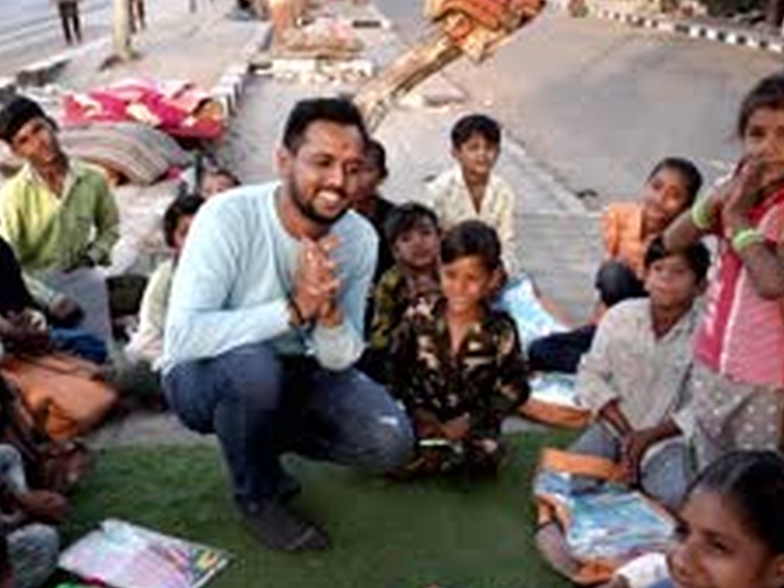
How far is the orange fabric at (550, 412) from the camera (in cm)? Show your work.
Endpoints: (520, 409), (588, 421)
Actual size: about 28.1 cm
Size in pixels = sqrt((588 - 520)^2 + (421 - 409)^2) = 69 px
Focal length: about 1190 px
Distance from the camera = focal length * actual size / size in pixels = 1190 * 28.1 / 69 = 484.6 cm
